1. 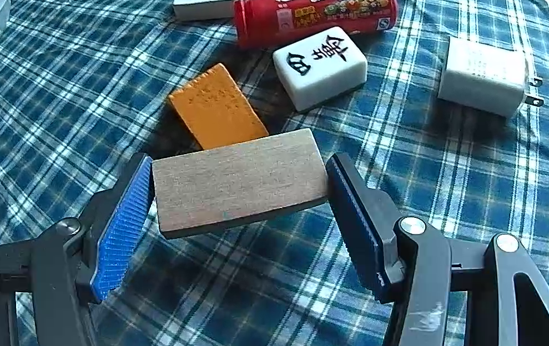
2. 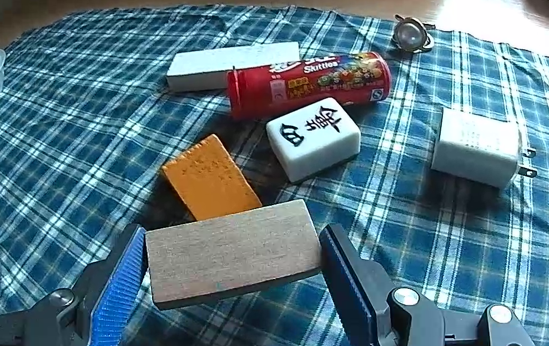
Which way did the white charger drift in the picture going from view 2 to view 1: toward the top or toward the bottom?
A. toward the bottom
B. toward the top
B
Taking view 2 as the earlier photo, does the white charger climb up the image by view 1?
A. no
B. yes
B
